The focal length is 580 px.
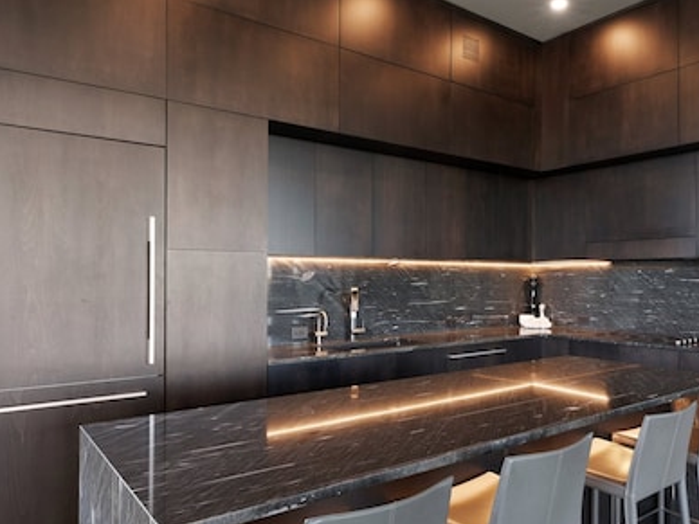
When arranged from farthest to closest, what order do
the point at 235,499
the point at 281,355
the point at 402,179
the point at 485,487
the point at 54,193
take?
the point at 402,179 → the point at 281,355 → the point at 54,193 → the point at 485,487 → the point at 235,499

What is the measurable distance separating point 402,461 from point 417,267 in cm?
347

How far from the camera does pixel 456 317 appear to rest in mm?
5027

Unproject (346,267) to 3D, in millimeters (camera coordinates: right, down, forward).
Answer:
(-6, 47, 4462)

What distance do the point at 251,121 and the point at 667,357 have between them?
10.0 ft

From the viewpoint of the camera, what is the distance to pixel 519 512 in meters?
1.49

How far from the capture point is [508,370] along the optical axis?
2.72 metres

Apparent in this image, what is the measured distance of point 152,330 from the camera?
3028 mm

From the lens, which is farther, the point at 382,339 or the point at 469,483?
the point at 382,339

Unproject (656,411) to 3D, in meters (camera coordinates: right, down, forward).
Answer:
(1.42, 0.69, 2.52)

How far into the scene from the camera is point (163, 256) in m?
3.09

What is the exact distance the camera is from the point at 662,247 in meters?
4.06

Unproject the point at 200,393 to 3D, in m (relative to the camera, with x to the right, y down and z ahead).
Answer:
(-0.78, 0.70, 3.15)

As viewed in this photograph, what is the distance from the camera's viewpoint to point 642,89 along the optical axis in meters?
4.11

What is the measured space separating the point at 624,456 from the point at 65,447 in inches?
98.1

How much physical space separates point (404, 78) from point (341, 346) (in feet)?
6.26

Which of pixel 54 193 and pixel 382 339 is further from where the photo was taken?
pixel 382 339

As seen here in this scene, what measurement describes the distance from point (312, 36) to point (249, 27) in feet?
1.35

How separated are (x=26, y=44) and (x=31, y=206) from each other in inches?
28.4

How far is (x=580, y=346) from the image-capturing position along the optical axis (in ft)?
14.4

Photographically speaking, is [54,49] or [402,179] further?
[402,179]

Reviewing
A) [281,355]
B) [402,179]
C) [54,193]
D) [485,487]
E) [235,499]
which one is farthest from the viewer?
[402,179]

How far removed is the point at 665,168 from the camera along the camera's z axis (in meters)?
4.16
